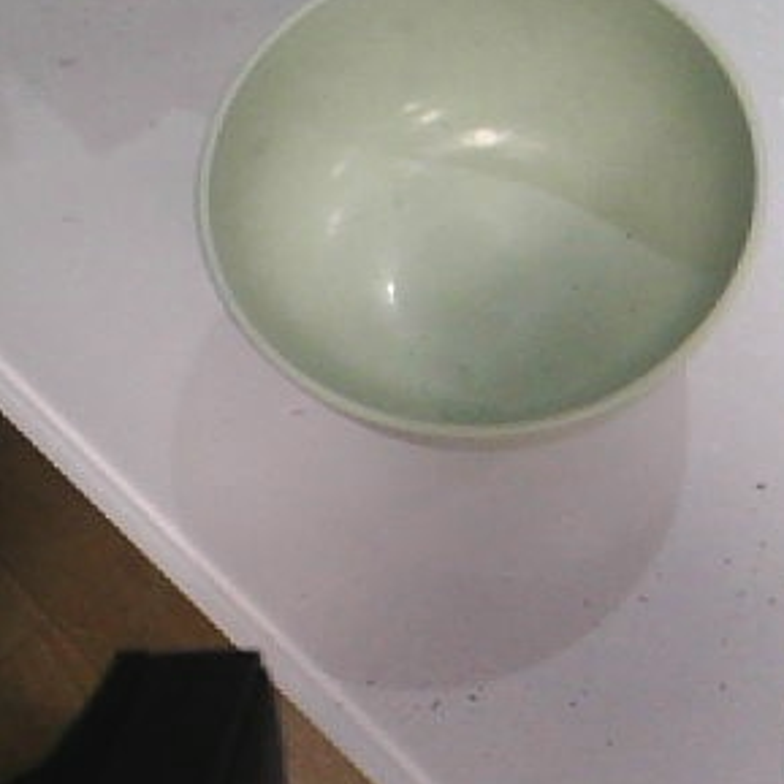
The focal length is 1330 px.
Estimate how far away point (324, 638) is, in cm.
33.5
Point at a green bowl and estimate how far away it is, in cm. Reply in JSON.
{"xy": [478, 174], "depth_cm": 36.7}
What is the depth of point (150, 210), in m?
0.384
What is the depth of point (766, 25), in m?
0.403
